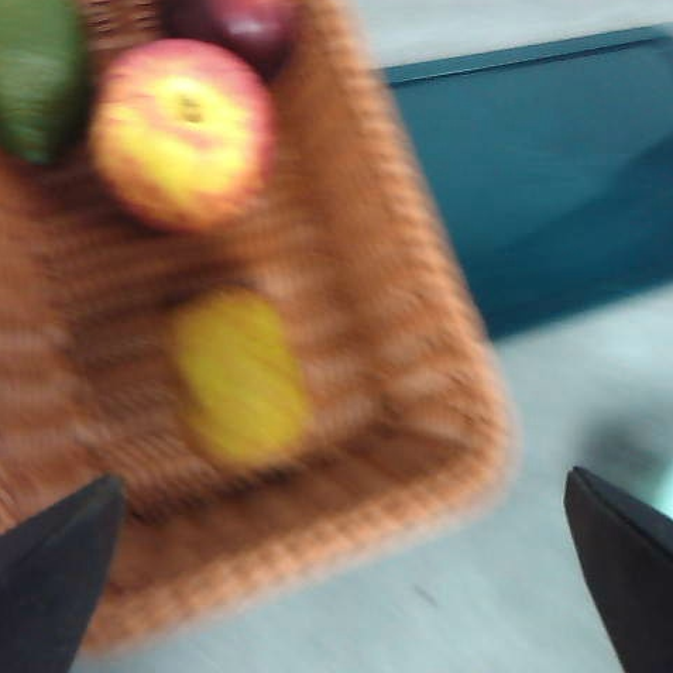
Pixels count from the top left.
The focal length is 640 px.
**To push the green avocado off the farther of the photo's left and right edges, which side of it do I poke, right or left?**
Left

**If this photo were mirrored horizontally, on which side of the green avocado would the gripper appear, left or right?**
Left

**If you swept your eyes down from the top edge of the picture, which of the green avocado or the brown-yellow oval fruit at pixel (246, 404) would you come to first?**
The green avocado

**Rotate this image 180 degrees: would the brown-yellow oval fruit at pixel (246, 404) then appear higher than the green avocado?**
Yes

